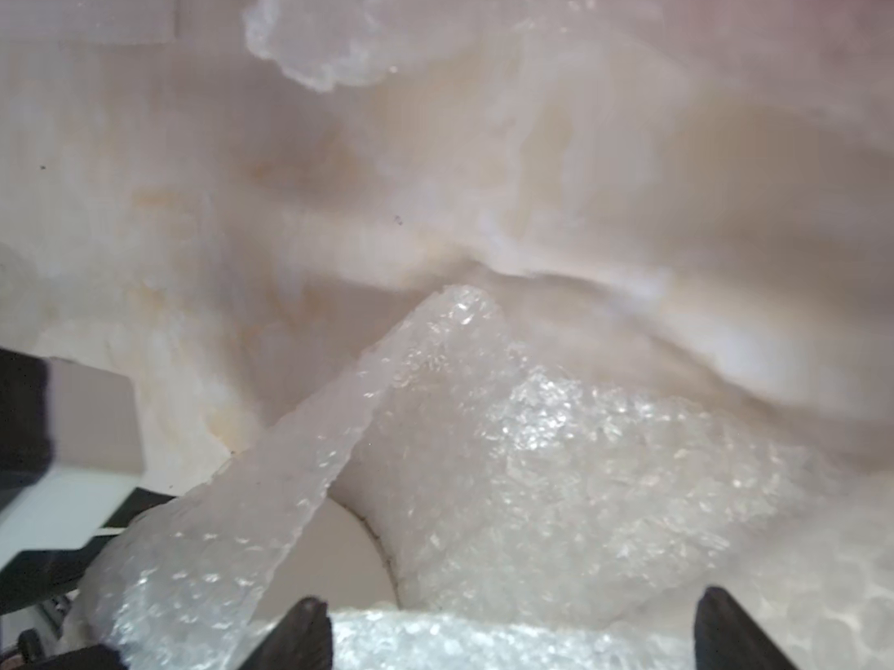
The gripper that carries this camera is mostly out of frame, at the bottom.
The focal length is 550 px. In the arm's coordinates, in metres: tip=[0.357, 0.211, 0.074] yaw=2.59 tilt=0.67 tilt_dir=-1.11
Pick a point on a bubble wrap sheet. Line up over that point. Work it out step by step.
Bubble wrap sheet: at (556, 501)
Spot straight below the gripper: (652, 488)
Error right in the picture ≈ -0.030 m
Error up in the picture ≈ -0.012 m
Picture right, in the arm's axes = (cos(yaw), sin(yaw)) = (cos(2.59), sin(2.59)) = (-0.852, 0.524)
Picture up, in the arm's axes = (-sin(yaw), cos(yaw)) = (-0.524, -0.852)
Move = error right * picture right + error up * picture up = -0.030 * (-0.852, 0.524) + (-0.012) * (-0.524, -0.852) = (0.032, -0.005) m
Target = tip + move = (0.357, 0.211) + (0.032, -0.005) = (0.389, 0.206) m
Distance to move = sqrt(0.032^2 + (-0.005)^2) = 0.032 m
Lined up to begin with (within 0.02 m)? 0.032 >= 0.02, so no
